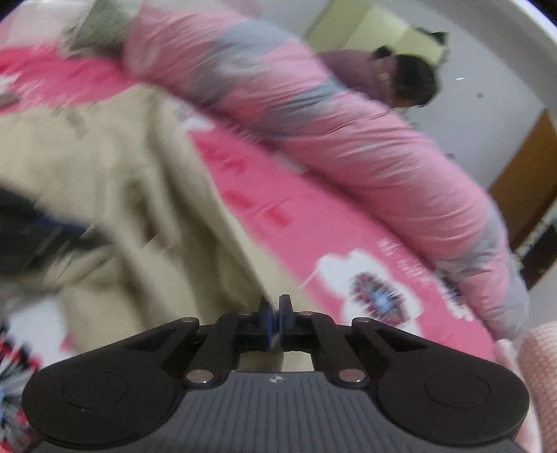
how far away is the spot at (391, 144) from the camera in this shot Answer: Around 20.6 in.
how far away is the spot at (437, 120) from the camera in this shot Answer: Around 70.3 in.
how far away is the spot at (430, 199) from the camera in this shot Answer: Around 21.3 in.
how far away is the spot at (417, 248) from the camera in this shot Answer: Around 24.8 in.
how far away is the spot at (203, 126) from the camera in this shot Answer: Around 20.8 in.
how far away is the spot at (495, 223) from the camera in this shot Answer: Around 23.1 in.
